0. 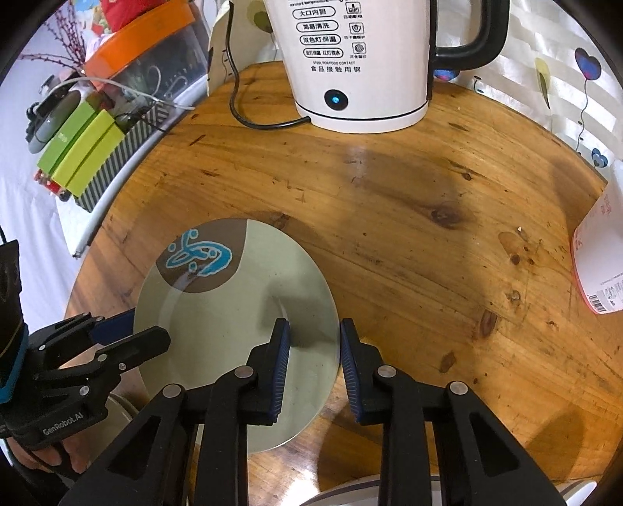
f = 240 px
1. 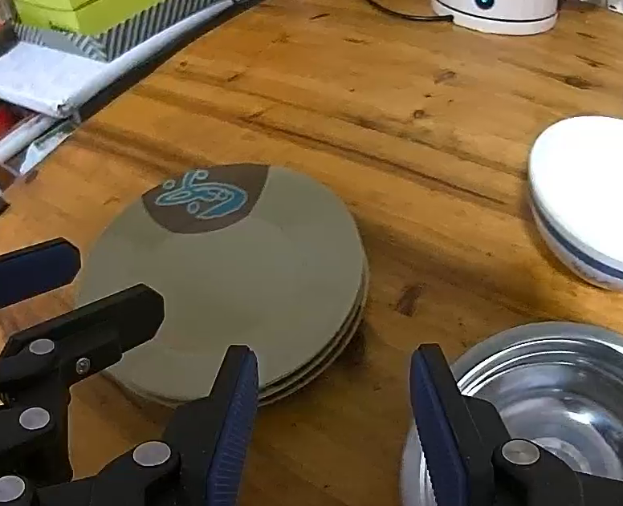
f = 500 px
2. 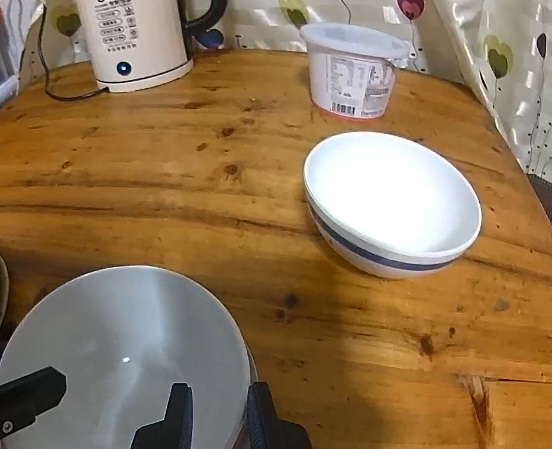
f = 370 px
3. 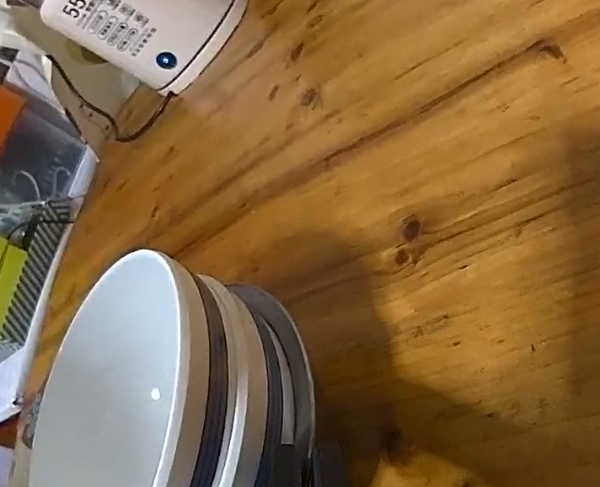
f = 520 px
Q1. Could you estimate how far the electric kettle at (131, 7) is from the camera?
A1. Close to 17.4 in.

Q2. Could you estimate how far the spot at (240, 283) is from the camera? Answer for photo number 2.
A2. 9.0 in, roughly.

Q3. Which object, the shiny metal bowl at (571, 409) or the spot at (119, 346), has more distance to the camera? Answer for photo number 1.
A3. The farther one is the shiny metal bowl at (571, 409).

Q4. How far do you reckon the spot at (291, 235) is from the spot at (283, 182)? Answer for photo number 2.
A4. They're about 2.4 in apart.

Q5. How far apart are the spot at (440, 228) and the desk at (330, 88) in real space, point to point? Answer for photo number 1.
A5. Just about 7.0 in.

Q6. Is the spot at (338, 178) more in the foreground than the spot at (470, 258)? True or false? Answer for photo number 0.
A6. false

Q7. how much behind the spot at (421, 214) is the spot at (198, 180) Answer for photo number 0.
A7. It's 2.3 in deeper.

